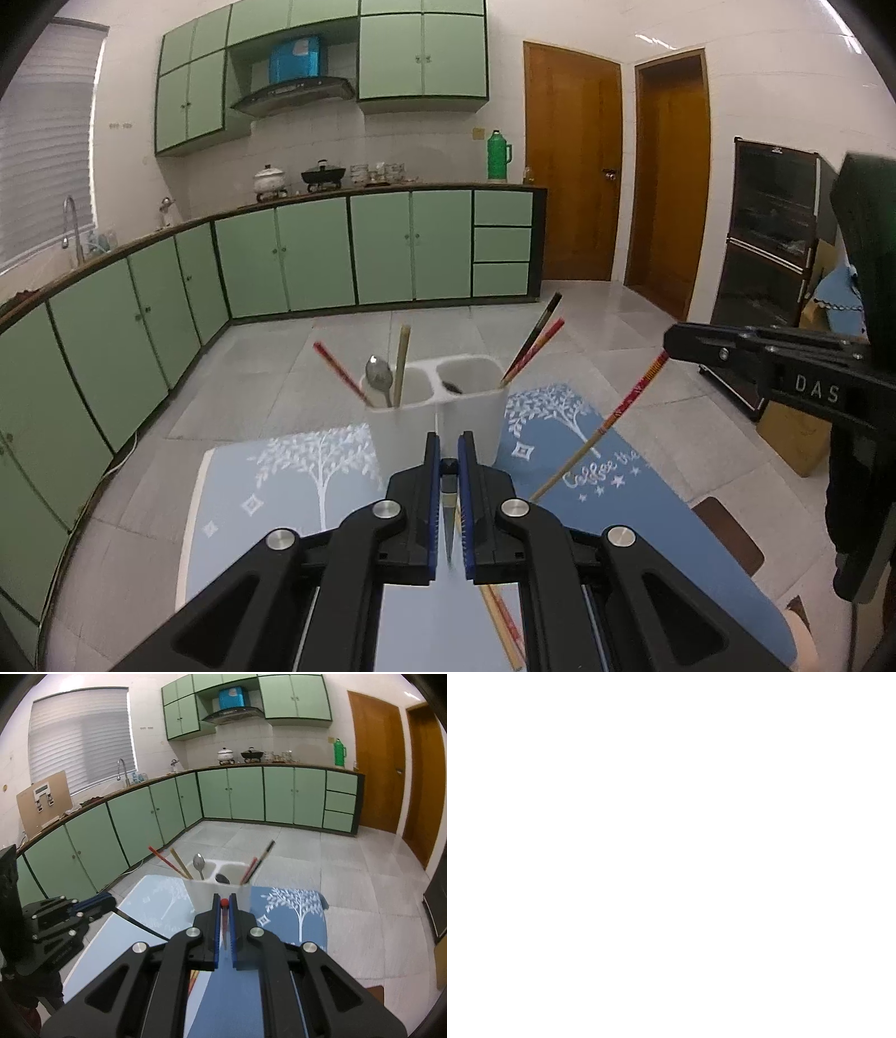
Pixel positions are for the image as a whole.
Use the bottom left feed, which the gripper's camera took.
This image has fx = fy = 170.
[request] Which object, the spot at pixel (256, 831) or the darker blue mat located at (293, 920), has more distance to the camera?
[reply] the spot at pixel (256, 831)
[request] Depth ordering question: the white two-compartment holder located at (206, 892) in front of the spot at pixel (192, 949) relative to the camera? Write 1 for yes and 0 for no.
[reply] 0
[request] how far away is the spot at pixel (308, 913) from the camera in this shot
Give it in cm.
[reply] approximately 37.2 cm
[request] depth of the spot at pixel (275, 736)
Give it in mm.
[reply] approximately 1887 mm
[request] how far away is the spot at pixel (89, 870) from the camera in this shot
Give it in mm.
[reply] approximately 1122 mm
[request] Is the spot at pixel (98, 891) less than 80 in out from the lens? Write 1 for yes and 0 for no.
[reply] 1
